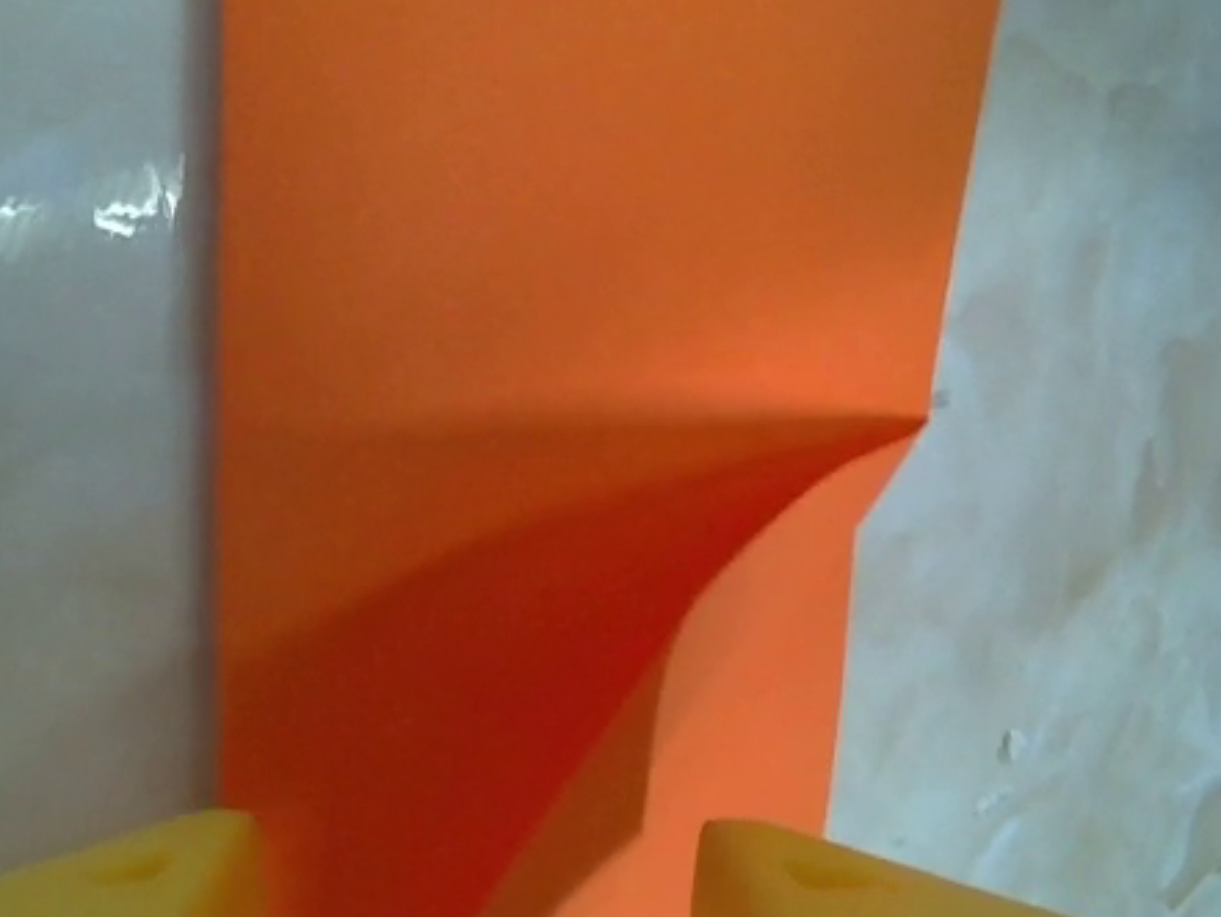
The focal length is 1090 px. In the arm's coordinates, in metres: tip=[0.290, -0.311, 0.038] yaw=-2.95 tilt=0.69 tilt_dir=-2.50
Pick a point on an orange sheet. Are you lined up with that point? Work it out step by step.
Orange sheet: pixel (603, 87)
Spot straight below the gripper: (354, 776)
Error right in the picture ≈ 0.030 m
Error up in the picture ≈ 0.070 m
Picture right, in the arm's axes = (cos(yaw), sin(yaw)) = (cos(-2.95), sin(-2.95)) = (-0.982, -0.190)
Picture up, in the arm's axes = (-sin(yaw), cos(yaw)) = (0.190, -0.982)
Move = error right × picture right + error up × picture up = 0.030 × (-0.982, -0.190) + 0.070 × (0.190, -0.982) = (-0.016, -0.074) m
Target = tip + move = (0.290, -0.311) + (-0.016, -0.074) = (0.274, -0.385) m
Length of the move = √((-0.016)² + (-0.074)²) = 0.076 m
Lined up (within 0.02 m)? 0.076 ≥ 0.02, so no
